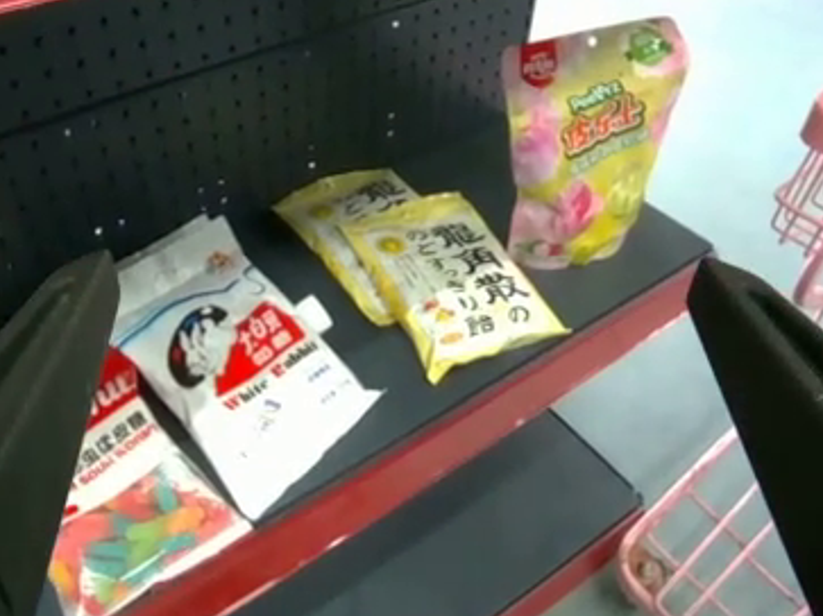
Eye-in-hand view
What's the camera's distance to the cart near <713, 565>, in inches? Maybe 37.5 in.
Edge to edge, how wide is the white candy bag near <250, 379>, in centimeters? It measures about 11.9 cm.
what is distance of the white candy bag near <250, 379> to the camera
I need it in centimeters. 52.4 cm from the camera.
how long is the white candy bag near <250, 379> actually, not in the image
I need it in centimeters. About 20.9 cm, I think.
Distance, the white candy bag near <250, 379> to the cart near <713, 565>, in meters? 0.743 m or so.
